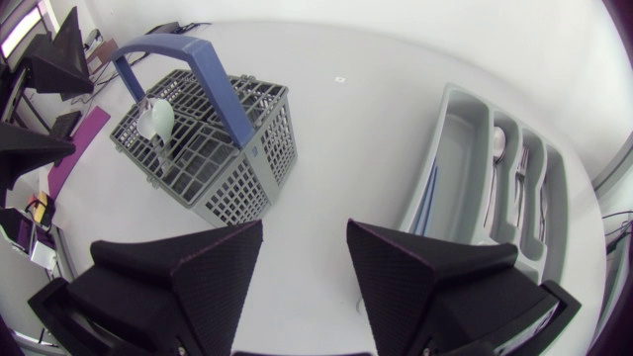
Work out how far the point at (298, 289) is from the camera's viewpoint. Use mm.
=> Roughly 217 mm.
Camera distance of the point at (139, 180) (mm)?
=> About 321 mm.
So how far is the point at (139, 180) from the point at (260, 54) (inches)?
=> They're about 15.7 in apart.
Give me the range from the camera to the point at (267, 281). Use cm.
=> It's about 22.5 cm away.
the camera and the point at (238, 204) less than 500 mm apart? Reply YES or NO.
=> YES.
